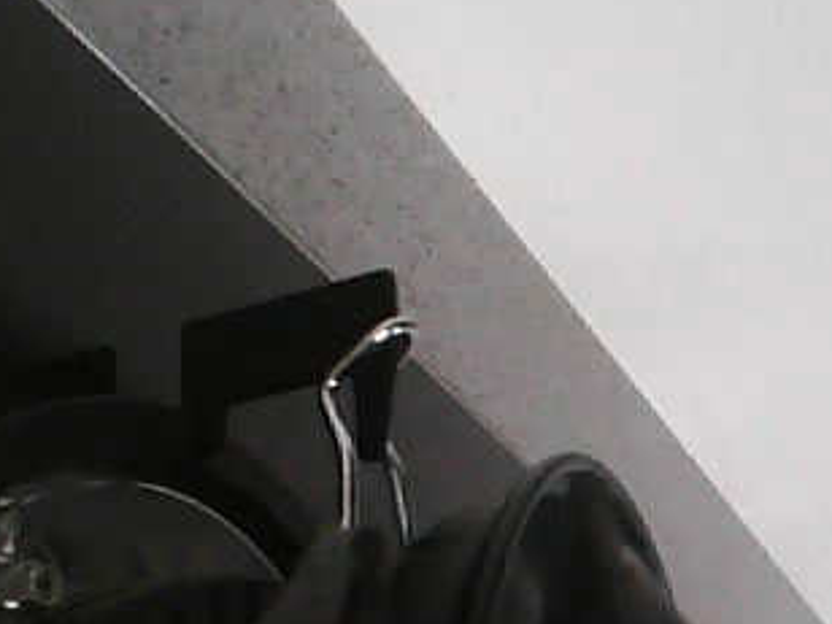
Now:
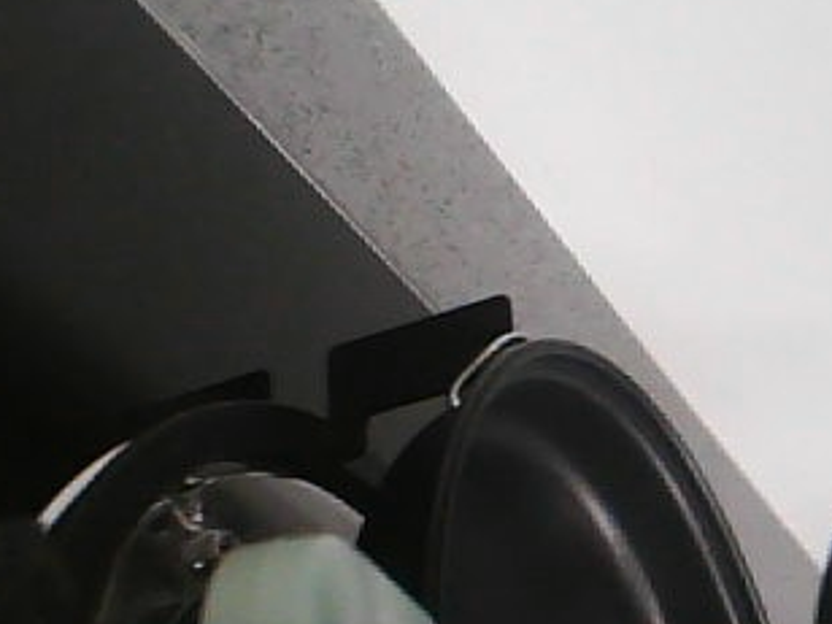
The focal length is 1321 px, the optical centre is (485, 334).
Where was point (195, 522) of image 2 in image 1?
[6, 553]
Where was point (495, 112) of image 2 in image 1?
[388, 26]
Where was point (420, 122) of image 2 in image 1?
[302, 39]
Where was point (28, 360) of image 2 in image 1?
out of view
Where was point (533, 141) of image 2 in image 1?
[431, 59]
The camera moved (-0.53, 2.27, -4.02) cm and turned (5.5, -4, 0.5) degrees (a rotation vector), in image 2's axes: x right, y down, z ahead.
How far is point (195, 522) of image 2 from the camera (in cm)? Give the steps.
Match in image 1: (6, 553)
Lens distortion: small
With the camera's turn undone = (6, 553) rotated by (-5.5, 4, -0.5) degrees = (102, 683)
Parallax in y = 683 - 522 = 161 px
Pixels from centre = 683 - 334 = 349 px
Depth = (focal length × move down - pixels from centre × move ahead) / parallax = (1321 × 2.27 - 349 × (-4.02)) / 161 = (2998.67 - (-1402.98)) / 161 = 4401.65 / 161 = 27.3 cm
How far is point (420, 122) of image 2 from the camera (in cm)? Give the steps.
Match in image 1: (302, 39)
Lens distortion: small
With the camera's turn undone = (302, 39) rotated by (-5.5, 4, -0.5) degrees = (396, 173)
Parallax in y = 173 - 122 = 51 px
Pixels from centre = 173 - 334 = -161 px
Depth = (focal length × move down - pixels from centre × move ahead) / parallax = (1321 × 2.27 - (-161) × (-4.02)) / 51 = (2998.67 - 647.22) / 51 = 2351.45 / 51 = 46.1 cm
